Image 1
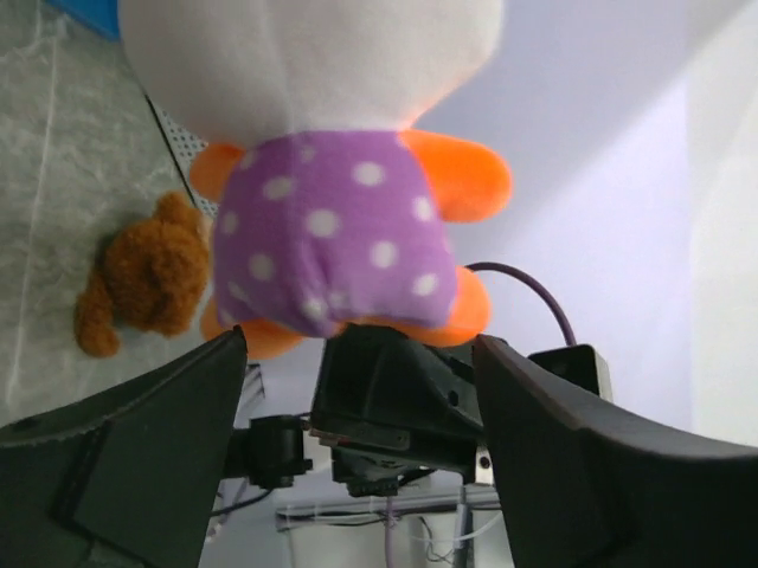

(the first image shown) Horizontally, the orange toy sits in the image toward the left.
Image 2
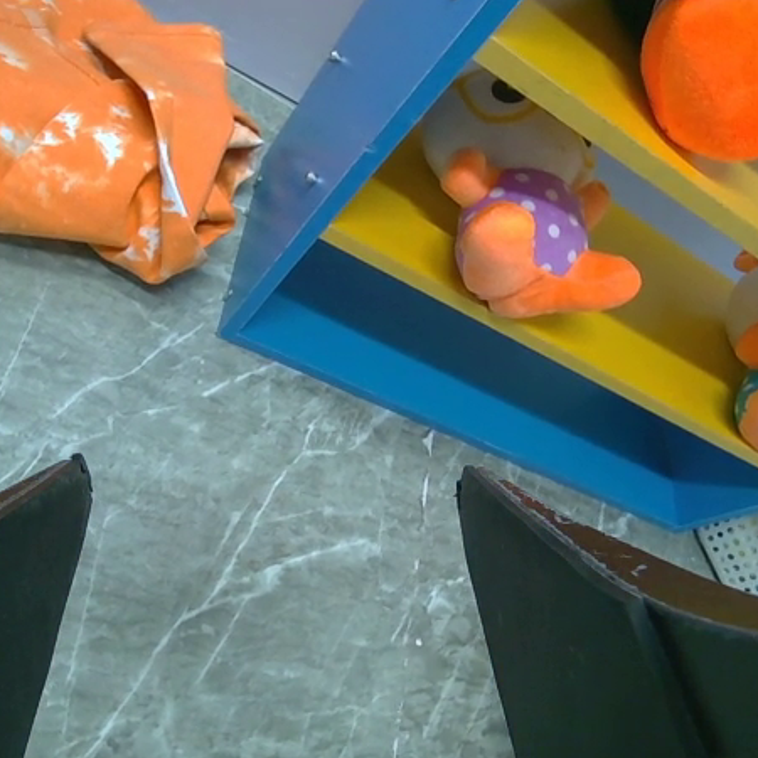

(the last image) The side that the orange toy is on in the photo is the right.
